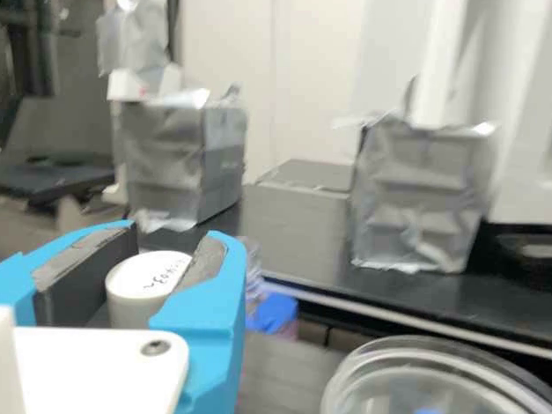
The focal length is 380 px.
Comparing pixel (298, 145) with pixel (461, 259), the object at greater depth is pixel (298, 145).
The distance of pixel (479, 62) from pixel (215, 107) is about 23.6cm.
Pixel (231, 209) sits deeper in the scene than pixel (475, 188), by 14.9cm.
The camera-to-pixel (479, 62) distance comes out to 33.3cm.
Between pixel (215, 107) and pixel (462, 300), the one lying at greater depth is pixel (215, 107).
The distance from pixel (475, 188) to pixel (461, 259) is 5.8cm.
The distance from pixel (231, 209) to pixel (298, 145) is 74.2cm.
